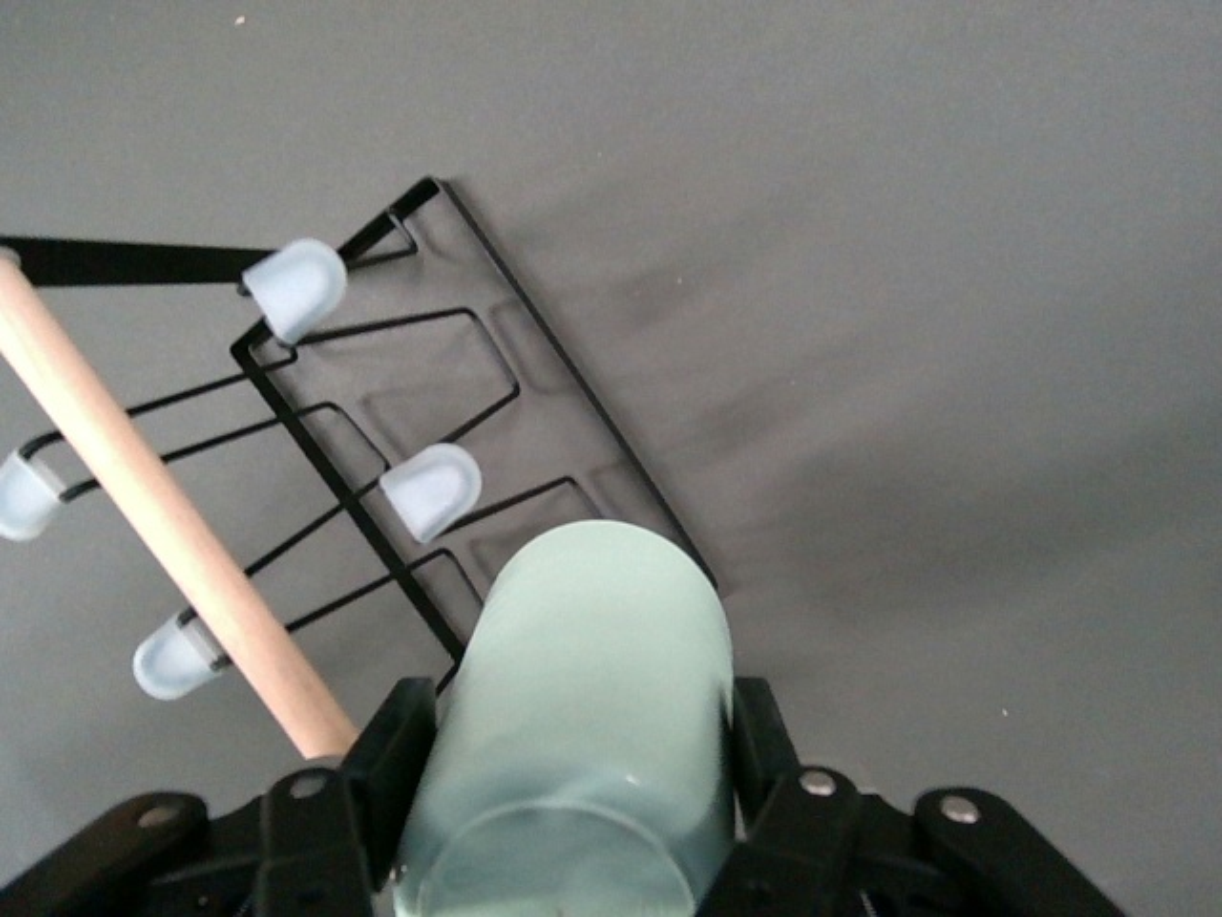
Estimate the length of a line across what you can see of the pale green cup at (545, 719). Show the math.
Physical span ~ 5.3 cm
Endpoints: (443, 719), (728, 719)
Span in pixels = 728 - 443 = 285 px
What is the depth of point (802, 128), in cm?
30.0
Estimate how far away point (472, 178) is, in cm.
32.2
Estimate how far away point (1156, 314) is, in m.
0.297
